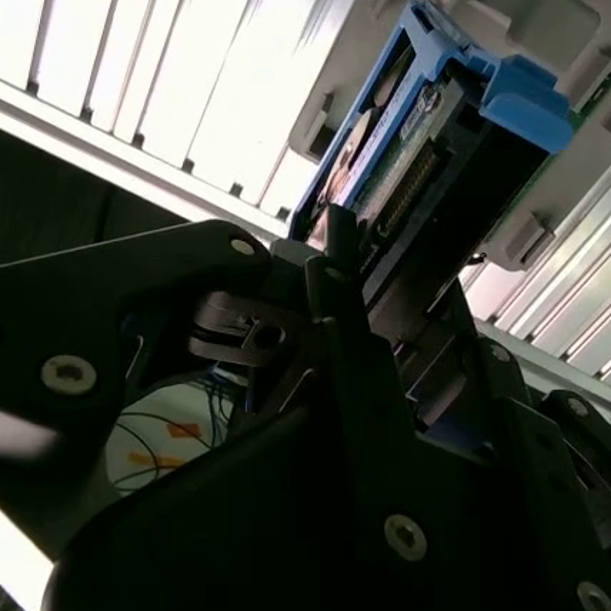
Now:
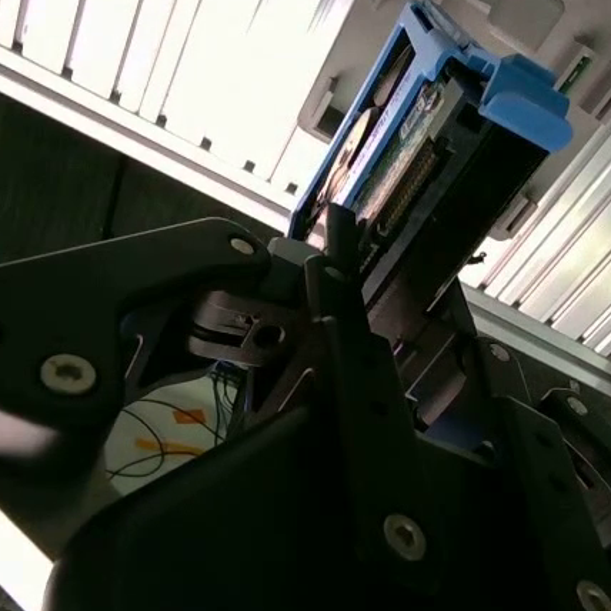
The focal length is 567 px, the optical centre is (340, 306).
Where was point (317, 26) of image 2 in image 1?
[310, 36]
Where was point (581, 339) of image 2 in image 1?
[599, 374]
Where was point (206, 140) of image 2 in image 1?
[188, 162]
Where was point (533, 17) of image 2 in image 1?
[563, 32]
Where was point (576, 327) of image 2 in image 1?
[593, 362]
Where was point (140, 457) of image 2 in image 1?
[134, 472]
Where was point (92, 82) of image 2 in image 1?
[60, 98]
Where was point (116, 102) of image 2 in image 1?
[87, 120]
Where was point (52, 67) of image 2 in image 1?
[15, 82]
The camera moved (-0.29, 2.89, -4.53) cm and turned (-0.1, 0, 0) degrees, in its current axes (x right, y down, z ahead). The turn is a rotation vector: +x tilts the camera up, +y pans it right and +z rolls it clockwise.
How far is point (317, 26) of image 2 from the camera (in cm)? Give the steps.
Same point in image 1: (310, 36)
Lens distortion: small
With the camera's turn undone = (310, 36) rotated by (0.1, 0, 0) degrees = (310, 35)
Disparity in y = 35 - 26 = 9 px, too small to triangulate
Depth: about 41.6 cm
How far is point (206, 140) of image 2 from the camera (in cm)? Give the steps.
Same point in image 1: (188, 162)
Lens distortion: small
With the camera's turn undone = (188, 162) rotated by (0.1, 0, 0) degrees = (188, 161)
Disparity in y = 161 - 140 = 21 px
Pixels from centre = 161 - 306 = -145 px
Depth = (focal length * move down - pixels from centre * move ahead) / disparity = (567 * 2.89 - (-145) * (-4.53)) / 21 = (1638.63 - 656.85) / 21 = 981.78 / 21 = 46.8 cm
